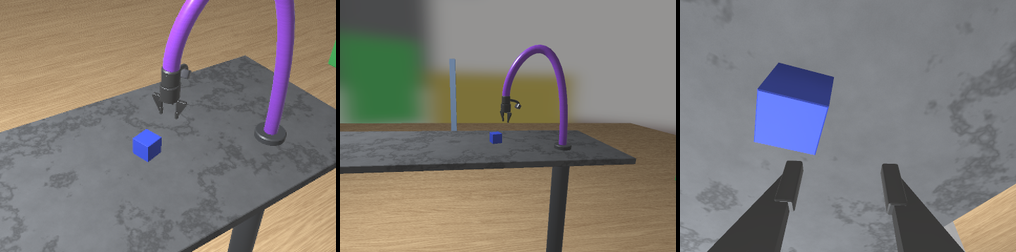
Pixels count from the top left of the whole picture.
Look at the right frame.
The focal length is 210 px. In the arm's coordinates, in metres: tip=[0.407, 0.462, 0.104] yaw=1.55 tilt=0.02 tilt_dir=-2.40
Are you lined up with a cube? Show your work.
Cube: pixel (792, 108)
Spot straight below the gripper: (847, 66)
Gap right in the image: about -0.040 m
Gap up in the image: about -0.014 m
Image right, in the arm's axes = (cos(yaw), sin(yaw)) = (cos(1.55), sin(1.55)) = (0.021, 1.000)
Image up, in the arm's axes = (-sin(yaw), cos(yaw)) = (-1.000, 0.021)
Move = gap right * image right + gap up * image up = -0.040 * (0.021, 1.000) + (-0.014) * (-1.000, 0.021) = (0.013, -0.040) m
New position = tip + move = (0.407, 0.462) + (0.013, -0.040) = (0.420, 0.422) m
Length of the move = sqrt(0.013^2 + (-0.040)^2) = 0.042 m
Lined up (within 0.02 m)? 0.042 >= 0.02, so no
